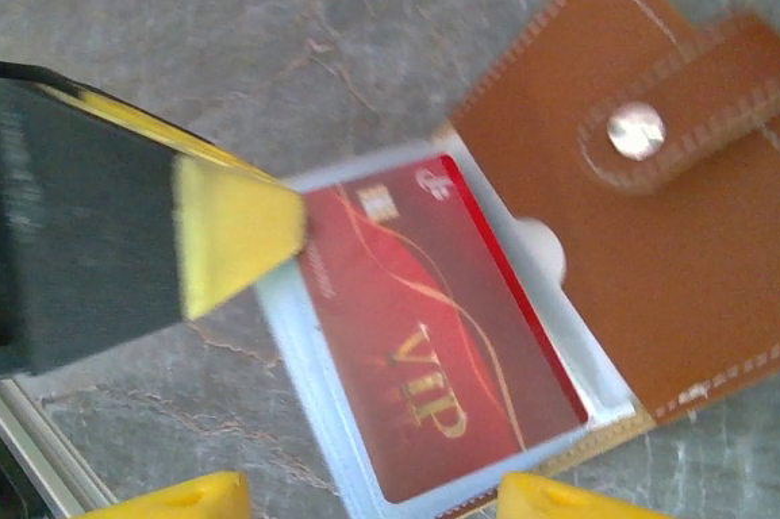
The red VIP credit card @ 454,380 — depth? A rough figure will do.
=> 5 inches from the camera.
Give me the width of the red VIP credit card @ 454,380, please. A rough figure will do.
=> Close to 2 inches.
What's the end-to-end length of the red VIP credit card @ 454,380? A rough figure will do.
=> Probably 3 inches.
